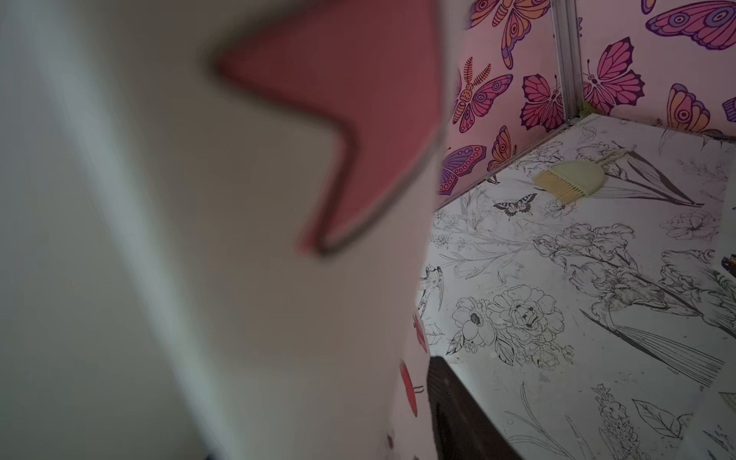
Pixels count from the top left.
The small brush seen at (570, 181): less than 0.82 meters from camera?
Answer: Yes.
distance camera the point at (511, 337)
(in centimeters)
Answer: Approx. 43.3 centimeters.
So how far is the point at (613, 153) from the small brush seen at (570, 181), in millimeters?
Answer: Approx. 103 millimeters.
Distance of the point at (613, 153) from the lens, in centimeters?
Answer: Approx. 55.7 centimeters.
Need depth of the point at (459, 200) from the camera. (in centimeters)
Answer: Approx. 72.6 centimeters.
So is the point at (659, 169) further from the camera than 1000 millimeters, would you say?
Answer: No.
